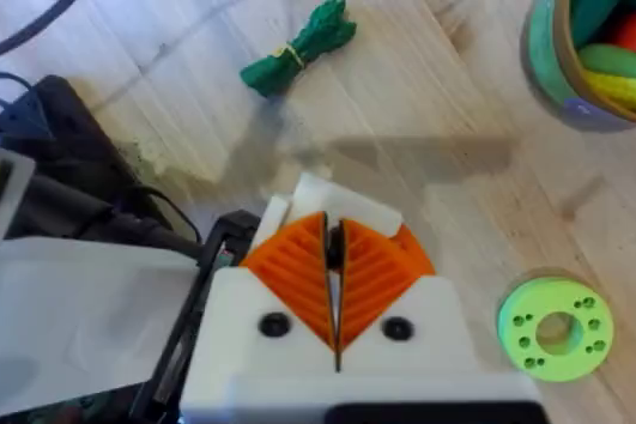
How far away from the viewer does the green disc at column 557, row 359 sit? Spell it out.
thirty-seven centimetres
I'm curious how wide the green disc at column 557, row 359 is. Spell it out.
nine centimetres
